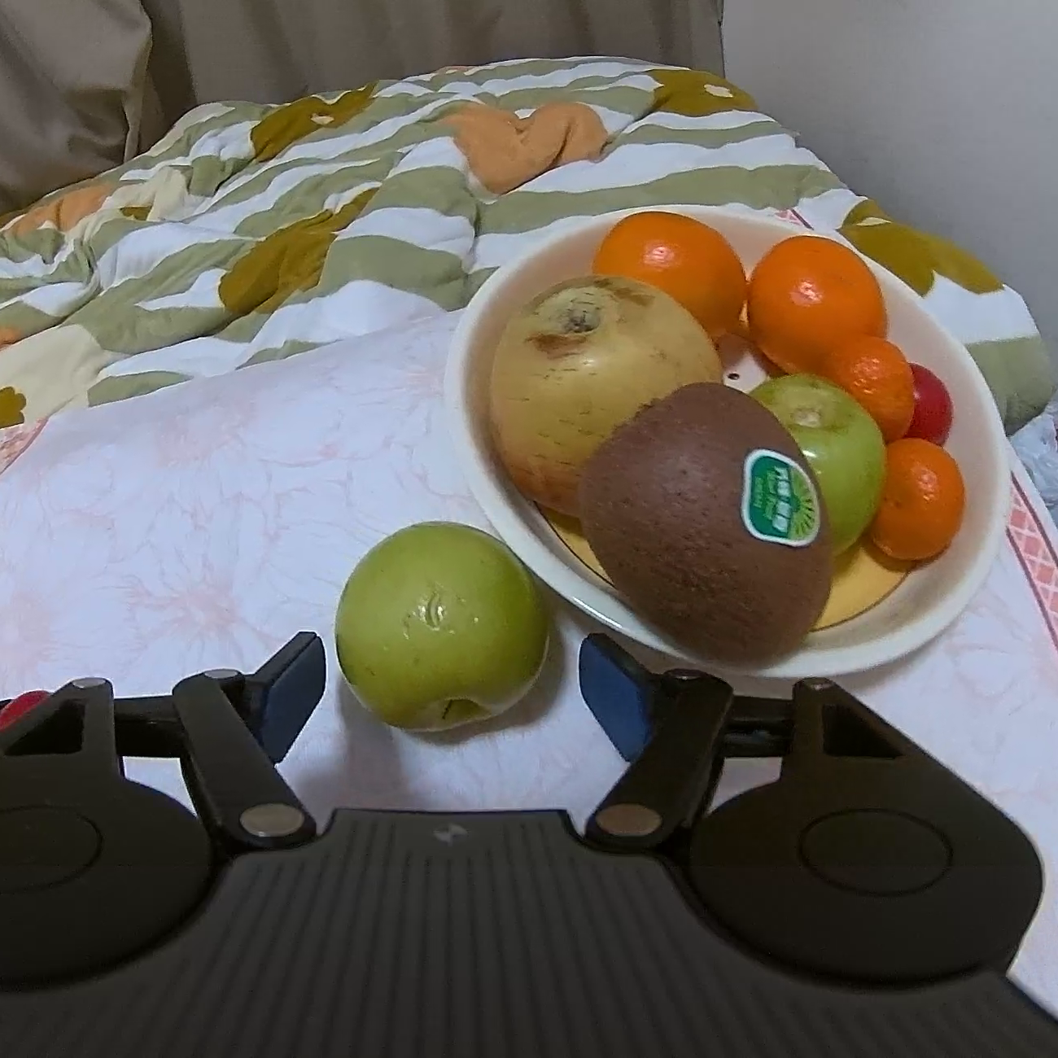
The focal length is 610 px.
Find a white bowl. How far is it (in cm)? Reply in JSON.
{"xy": [938, 589], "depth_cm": 13.0}
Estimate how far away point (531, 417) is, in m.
0.16
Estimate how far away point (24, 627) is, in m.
0.21
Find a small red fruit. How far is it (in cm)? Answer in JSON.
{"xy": [934, 413], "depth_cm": 16.0}
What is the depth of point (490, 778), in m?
0.16
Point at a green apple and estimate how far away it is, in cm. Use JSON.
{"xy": [441, 622], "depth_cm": 13.7}
